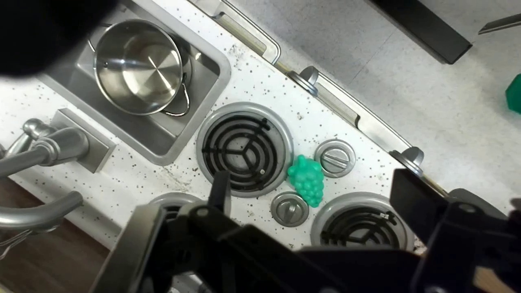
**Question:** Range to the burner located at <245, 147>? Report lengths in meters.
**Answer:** roughly 0.403 meters

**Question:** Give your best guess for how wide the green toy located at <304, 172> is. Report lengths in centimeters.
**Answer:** roughly 5.6 centimeters

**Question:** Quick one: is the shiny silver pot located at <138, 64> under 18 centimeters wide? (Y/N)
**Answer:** Y

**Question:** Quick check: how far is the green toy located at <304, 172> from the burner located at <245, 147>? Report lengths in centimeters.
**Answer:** roughly 8.8 centimeters

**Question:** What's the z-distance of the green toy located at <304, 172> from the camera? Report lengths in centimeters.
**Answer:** roughly 37.1 centimeters

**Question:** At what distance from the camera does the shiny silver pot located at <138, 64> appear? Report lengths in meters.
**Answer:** roughly 0.418 meters

